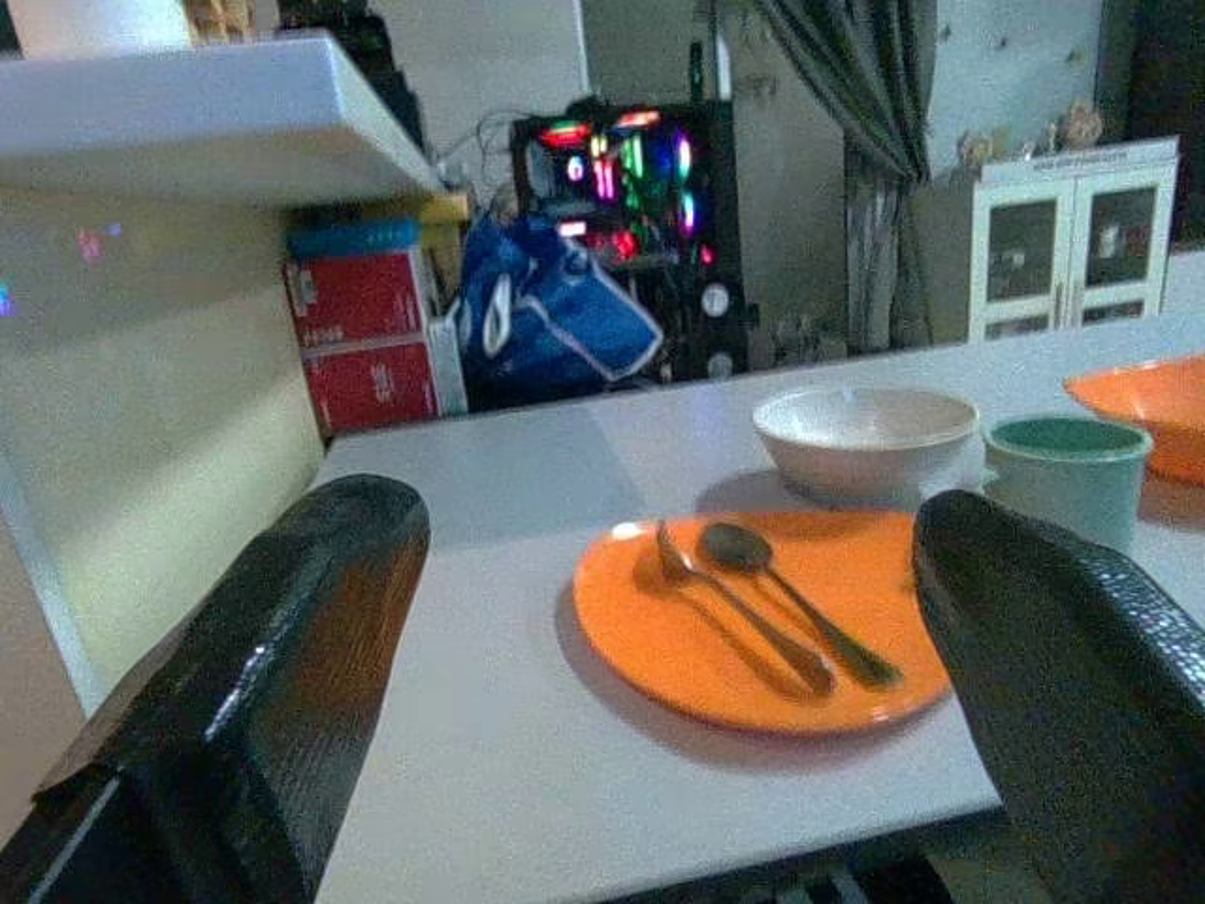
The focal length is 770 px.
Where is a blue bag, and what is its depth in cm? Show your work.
Position in the image: (550, 328)
Edges: (456, 315), (628, 296)
Size in the image = √((628 - 456)² + (315 - 296)²) = 173 px
Actual size ≈ 22.7 cm
Depth = focal length × actual size / size in the image = 770 × 22.7 / 173 = 101.0 cm
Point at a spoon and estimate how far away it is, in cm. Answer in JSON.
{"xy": [742, 550], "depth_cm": 47.9}
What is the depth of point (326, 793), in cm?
7.3
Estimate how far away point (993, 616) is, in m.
0.08
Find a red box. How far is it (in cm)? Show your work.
Position in the image: (345, 300)
Edges: (291, 305), (427, 288)
Size in the image = √((427 - 291)² + (305 - 288)²) = 137 px
Actual size ≈ 15.1 cm
Depth = focal length × actual size / size in the image = 770 × 15.1 / 137 = 84.9 cm
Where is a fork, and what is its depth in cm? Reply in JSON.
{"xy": [680, 565], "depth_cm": 46.3}
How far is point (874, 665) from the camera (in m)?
0.36
